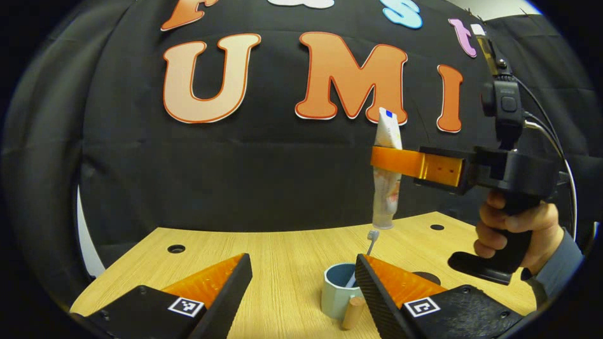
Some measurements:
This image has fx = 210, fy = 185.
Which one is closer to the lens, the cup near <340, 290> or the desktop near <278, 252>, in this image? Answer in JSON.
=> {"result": "cup"}
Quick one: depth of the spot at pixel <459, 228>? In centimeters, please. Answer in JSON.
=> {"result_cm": 57.5}
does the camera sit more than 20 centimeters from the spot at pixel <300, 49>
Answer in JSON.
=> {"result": true}
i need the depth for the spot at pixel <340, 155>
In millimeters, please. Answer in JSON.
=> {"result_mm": 610}
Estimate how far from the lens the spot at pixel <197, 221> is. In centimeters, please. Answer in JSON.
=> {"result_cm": 58.3}
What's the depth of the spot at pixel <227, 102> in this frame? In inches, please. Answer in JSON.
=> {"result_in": 20.1}
